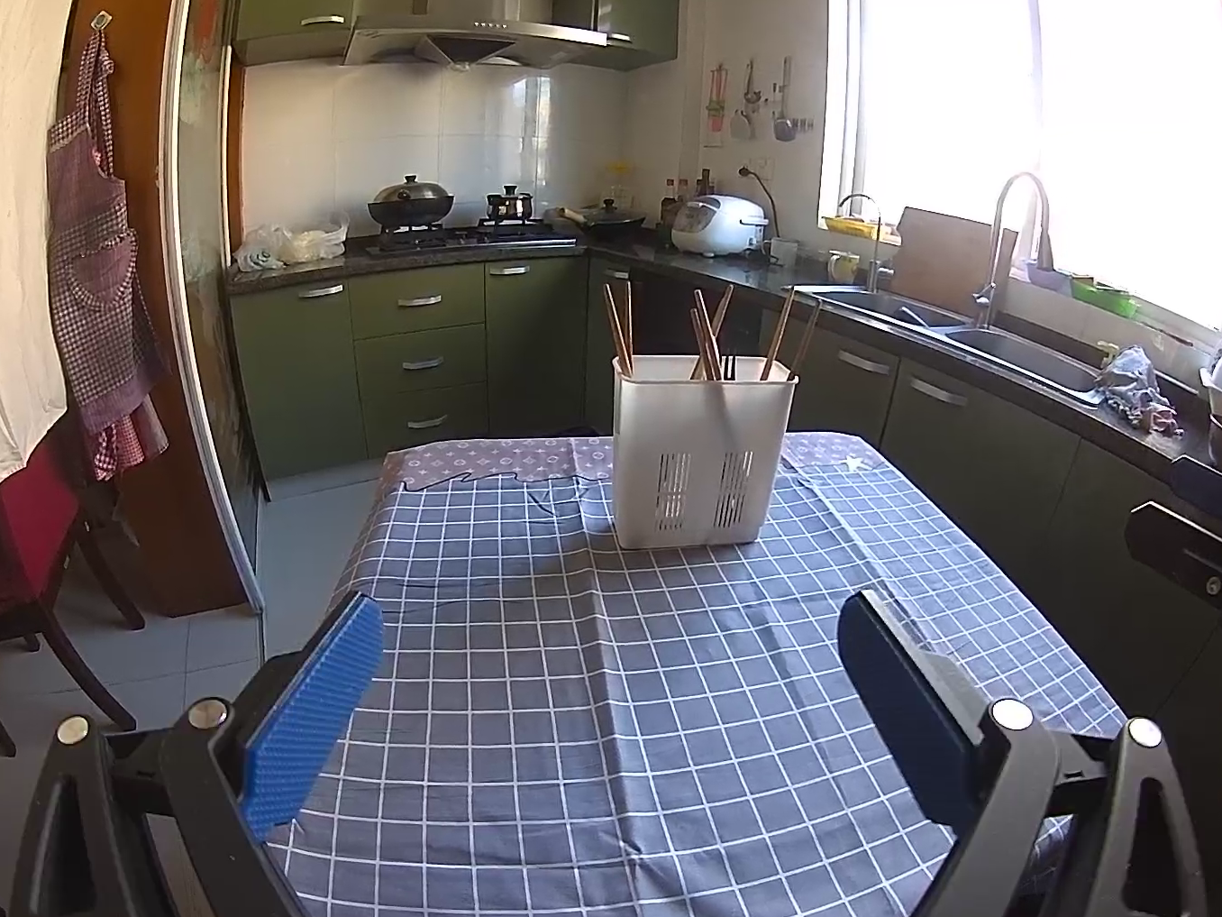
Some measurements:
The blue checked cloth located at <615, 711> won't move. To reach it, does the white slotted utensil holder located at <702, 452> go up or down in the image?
down
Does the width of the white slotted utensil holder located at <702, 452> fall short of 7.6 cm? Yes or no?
no
